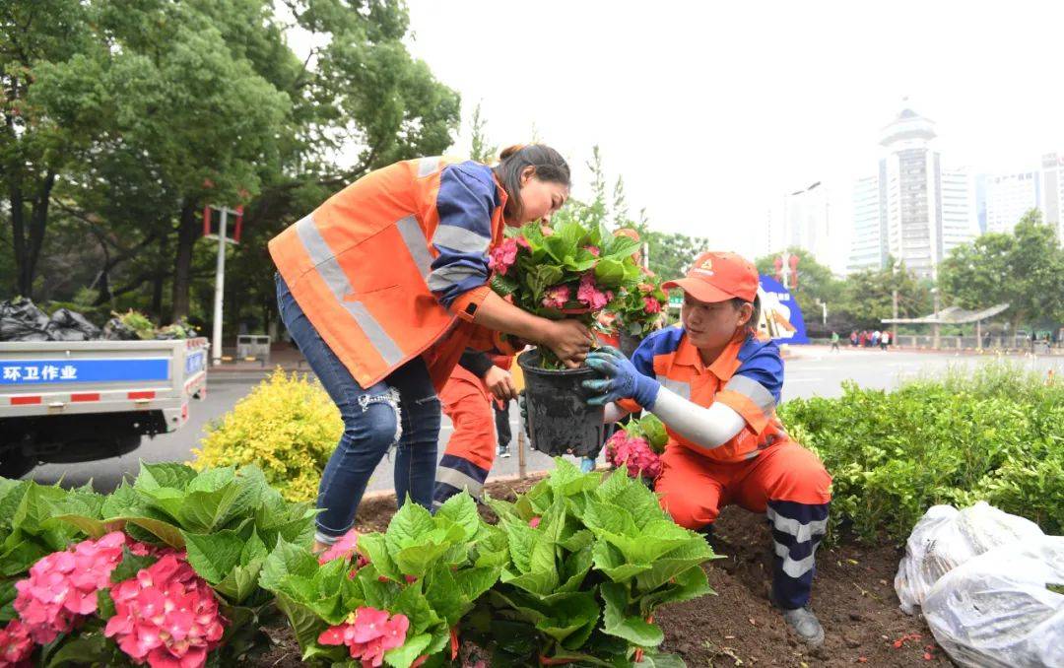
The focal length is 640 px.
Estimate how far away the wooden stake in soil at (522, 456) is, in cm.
389.8
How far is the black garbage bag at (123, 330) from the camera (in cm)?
537.9
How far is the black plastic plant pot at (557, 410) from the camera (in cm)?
204.3
